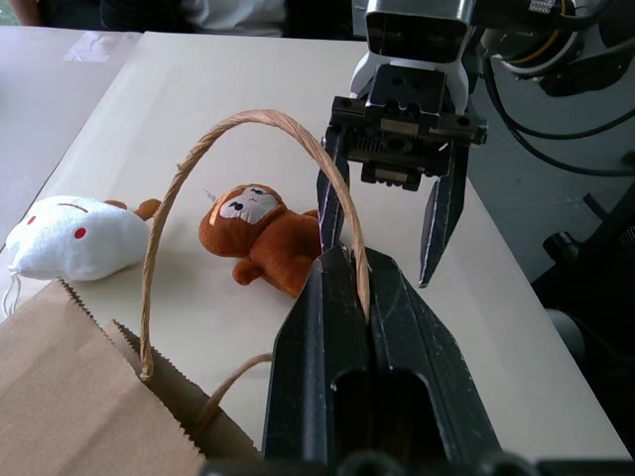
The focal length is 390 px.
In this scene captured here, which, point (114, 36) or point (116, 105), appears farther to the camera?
point (114, 36)

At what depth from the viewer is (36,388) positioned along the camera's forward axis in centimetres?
11.0

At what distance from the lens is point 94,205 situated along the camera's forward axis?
0.848ft

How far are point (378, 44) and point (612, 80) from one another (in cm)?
22.4

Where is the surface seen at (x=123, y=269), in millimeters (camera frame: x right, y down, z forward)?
(-136, 20, 277)

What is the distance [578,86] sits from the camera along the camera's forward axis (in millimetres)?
294

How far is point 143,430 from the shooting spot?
0.102m

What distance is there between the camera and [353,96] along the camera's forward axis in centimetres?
22.9

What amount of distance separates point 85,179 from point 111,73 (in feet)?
0.717

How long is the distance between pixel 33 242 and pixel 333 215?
180 millimetres

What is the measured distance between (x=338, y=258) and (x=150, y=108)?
0.424m

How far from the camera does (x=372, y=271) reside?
7.8 centimetres

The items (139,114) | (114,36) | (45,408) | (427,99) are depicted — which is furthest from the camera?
(114,36)

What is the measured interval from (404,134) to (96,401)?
157 mm

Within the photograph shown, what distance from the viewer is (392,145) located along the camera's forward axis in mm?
192

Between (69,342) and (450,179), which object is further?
(450,179)

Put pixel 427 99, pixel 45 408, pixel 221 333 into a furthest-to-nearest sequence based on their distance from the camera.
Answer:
pixel 221 333 > pixel 427 99 > pixel 45 408

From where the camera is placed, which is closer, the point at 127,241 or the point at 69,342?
the point at 69,342

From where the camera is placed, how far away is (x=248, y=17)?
83.2 centimetres

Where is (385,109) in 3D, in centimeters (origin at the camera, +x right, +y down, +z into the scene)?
(3.2, -6.0, 17.8)

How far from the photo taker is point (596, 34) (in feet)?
0.848

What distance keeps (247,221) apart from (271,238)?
20 millimetres

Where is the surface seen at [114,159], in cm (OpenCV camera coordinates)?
(-18.9, -7.7, 36.5)
